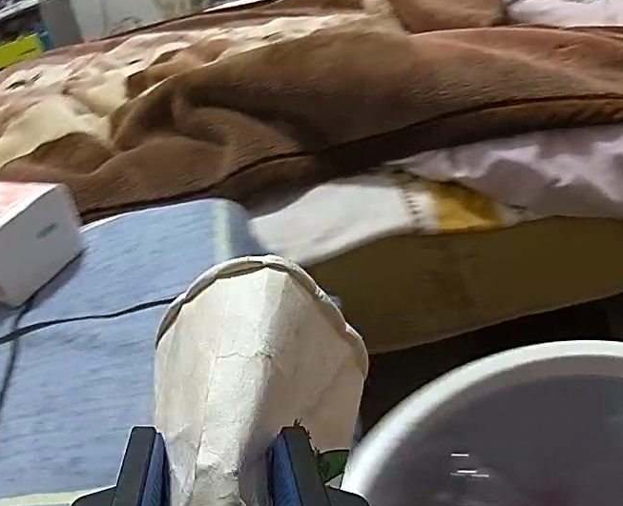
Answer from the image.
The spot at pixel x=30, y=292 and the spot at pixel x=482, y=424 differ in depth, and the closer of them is the spot at pixel x=482, y=424.
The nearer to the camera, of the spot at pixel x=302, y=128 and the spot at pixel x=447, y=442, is the spot at pixel x=447, y=442.
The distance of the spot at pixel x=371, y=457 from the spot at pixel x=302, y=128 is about 0.532 m.
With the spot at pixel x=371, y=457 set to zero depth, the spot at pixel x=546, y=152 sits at 0.370 m.
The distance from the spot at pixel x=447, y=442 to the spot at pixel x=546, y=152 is 0.448 m.
